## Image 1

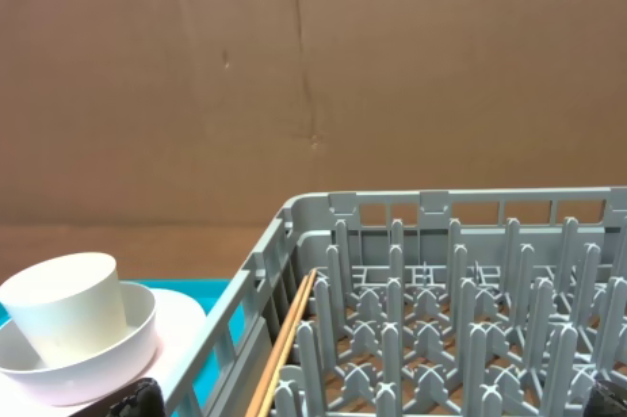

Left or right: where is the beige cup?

left

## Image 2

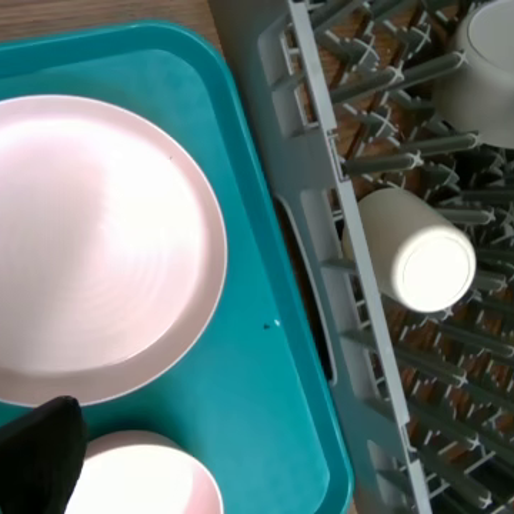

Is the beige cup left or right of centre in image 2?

right

